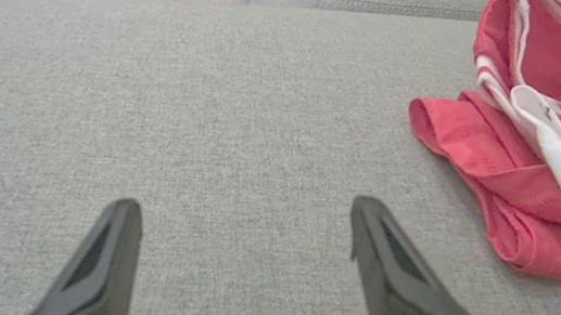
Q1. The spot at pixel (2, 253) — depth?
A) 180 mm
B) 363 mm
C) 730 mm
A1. A

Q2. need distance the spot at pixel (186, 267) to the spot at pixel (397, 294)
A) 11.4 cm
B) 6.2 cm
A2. A

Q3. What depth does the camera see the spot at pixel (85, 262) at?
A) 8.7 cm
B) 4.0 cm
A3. A

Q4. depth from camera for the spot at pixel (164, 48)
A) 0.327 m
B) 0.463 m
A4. A

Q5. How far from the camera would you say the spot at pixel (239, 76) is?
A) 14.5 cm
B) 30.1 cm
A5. B

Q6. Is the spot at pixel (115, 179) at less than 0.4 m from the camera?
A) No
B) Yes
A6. B

